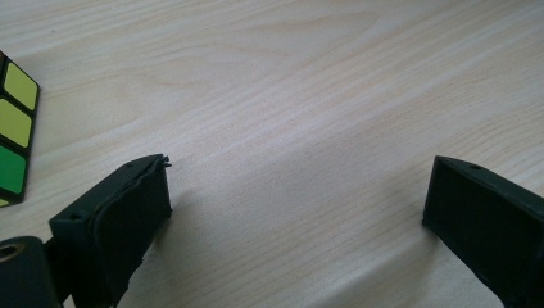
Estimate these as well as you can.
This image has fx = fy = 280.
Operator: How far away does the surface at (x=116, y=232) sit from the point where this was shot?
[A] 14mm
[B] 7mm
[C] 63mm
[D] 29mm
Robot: C
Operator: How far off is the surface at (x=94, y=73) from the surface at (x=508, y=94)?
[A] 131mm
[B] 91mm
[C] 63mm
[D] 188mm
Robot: D
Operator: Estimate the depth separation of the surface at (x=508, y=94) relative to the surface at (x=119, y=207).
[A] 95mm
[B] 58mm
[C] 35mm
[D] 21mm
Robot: B
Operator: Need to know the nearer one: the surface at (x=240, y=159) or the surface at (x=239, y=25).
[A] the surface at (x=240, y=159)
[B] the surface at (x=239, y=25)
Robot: A
